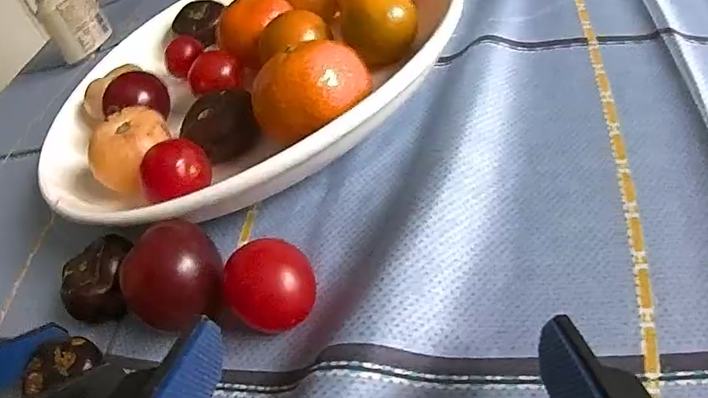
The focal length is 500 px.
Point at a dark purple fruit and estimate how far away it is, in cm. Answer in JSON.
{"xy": [218, 121], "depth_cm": 21.6}
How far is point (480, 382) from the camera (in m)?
0.13
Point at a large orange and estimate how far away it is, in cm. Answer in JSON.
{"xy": [308, 85], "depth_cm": 18.2}
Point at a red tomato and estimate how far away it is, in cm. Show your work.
Position in the image: (268, 281)
Edge pixels: (236, 250), (304, 319)
Apparent size = √((304 - 236)² + (319 - 250)²) = 97 px
Actual size ≈ 3.2 cm
Depth = focal length · actual size / apparent size = 500 · 3.2 / 97 = 16.5 cm
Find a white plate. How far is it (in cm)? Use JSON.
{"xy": [263, 172], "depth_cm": 16.8}
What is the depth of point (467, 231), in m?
0.17
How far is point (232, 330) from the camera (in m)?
0.17
